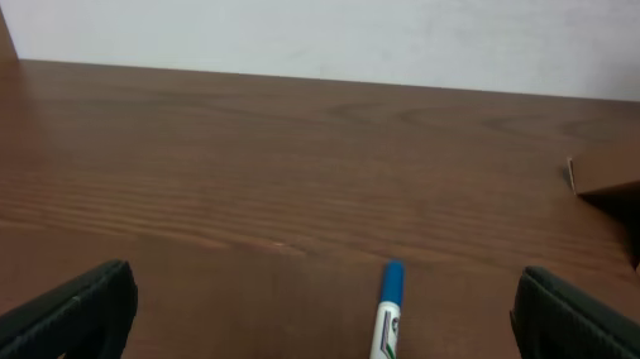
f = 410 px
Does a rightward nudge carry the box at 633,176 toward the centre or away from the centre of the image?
Away from the centre

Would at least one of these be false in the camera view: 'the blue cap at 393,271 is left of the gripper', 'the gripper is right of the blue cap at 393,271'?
Yes

